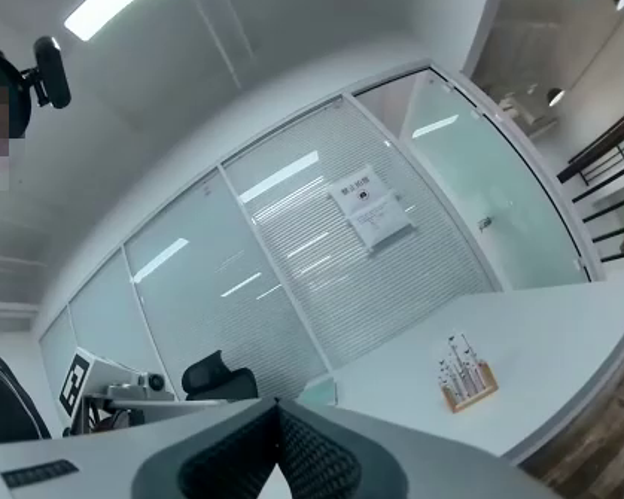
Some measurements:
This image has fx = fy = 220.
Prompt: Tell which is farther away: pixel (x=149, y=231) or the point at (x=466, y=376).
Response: Pixel (x=149, y=231)

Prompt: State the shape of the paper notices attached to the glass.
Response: Rectangular

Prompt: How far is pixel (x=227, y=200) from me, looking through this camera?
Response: 1.56 meters

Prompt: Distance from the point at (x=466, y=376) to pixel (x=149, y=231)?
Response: 2.10 meters

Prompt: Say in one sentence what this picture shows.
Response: The picture shows a tilted, wide-angle view from a gripper of a white table with a small wooden holder on it, inside a room with glass partitions.

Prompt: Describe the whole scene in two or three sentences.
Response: A tilted wide-angle view shows an office-like room with a pale work surface in front of a long partition of framed glass panels, one of which has paper notices on it. A small wooden holder with several slender upright items sits on the surface, and a black chair and some equipment are farther left. Dark gripper parts appear at the bottom edge, and bright ceiling lights reflect in the glass.

